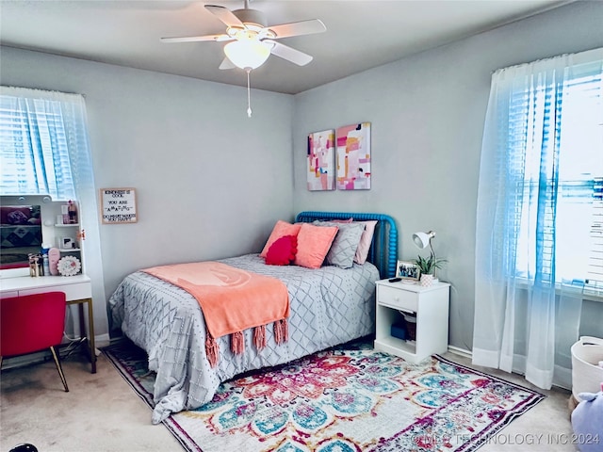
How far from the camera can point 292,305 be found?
9.97 feet

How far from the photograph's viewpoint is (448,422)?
7.51ft

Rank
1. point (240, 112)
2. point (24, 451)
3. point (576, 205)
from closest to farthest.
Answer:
point (24, 451)
point (576, 205)
point (240, 112)

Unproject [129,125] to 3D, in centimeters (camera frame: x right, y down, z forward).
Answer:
(-164, -96, 372)

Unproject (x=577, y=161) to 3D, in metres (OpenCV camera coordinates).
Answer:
(1.75, -0.41, 2.48)

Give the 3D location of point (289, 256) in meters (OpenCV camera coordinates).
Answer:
(-0.11, 0.30, 3.78)

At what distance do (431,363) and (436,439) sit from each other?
1.00 meters

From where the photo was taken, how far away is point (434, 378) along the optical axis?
2.85m

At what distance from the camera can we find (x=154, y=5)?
2.43m

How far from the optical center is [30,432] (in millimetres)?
2266

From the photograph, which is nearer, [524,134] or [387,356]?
[524,134]

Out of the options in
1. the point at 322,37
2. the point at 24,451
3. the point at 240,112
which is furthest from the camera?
the point at 240,112

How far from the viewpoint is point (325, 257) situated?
3732 millimetres

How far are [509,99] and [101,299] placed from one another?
374 centimetres

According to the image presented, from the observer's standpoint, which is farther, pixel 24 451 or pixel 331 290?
pixel 331 290

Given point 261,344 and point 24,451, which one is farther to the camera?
point 261,344

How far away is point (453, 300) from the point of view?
10.8 feet

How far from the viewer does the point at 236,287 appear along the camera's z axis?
9.40ft

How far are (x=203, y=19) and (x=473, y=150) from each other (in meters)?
2.23

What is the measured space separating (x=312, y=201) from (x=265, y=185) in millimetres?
594

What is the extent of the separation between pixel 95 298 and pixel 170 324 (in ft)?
4.41

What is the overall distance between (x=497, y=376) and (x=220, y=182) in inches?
125

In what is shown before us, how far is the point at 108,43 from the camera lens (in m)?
3.08
